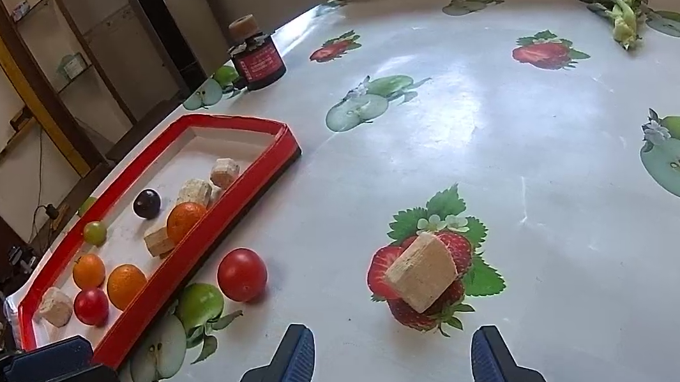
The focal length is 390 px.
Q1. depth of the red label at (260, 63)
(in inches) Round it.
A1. 17 in

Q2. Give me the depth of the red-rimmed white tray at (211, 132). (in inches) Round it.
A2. 15 in

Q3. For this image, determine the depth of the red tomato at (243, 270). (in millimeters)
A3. 218 mm

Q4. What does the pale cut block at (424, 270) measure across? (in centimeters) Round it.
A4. 3 cm

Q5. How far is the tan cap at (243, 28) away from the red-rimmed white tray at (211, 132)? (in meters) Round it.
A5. 0.14 m

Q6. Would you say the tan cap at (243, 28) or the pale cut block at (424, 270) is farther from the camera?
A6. The tan cap

